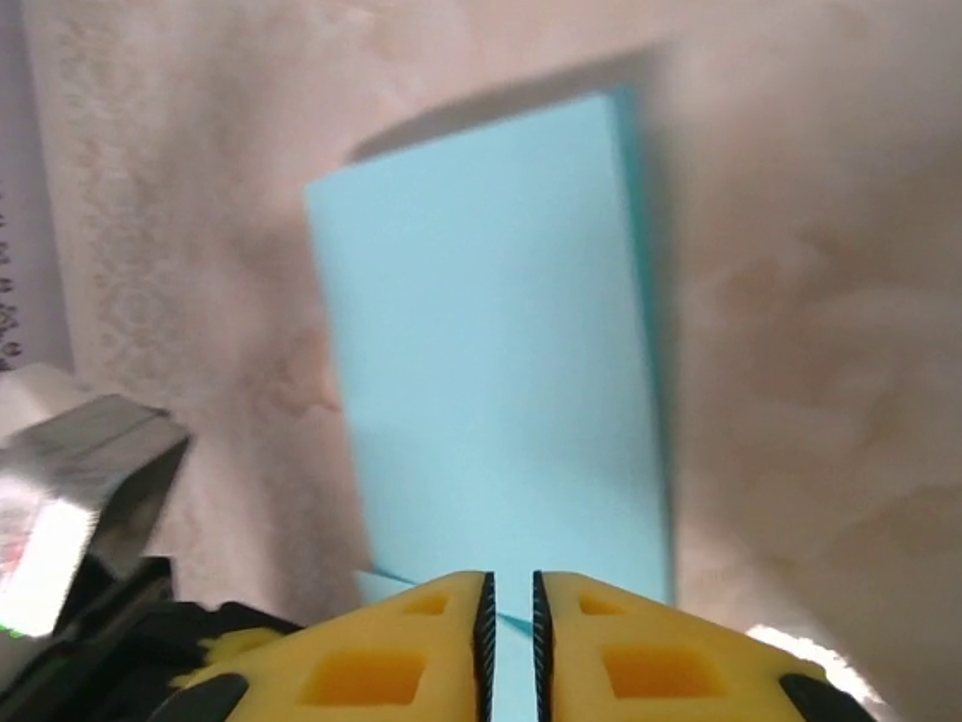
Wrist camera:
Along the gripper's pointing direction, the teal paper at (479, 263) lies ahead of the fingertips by 6 centimetres.
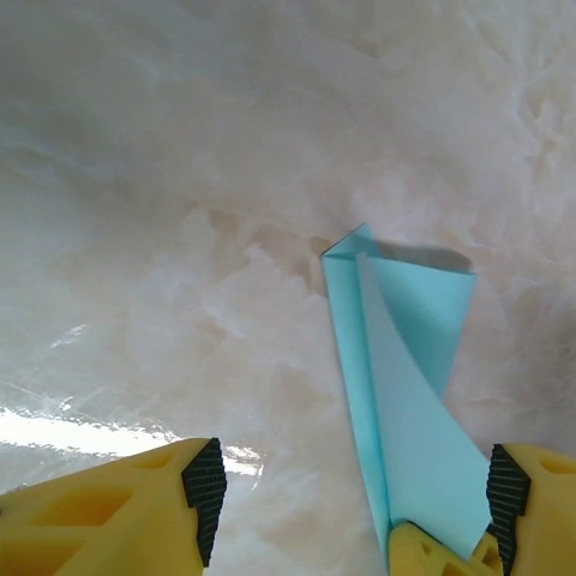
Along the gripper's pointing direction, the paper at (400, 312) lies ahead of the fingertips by 10 centimetres.
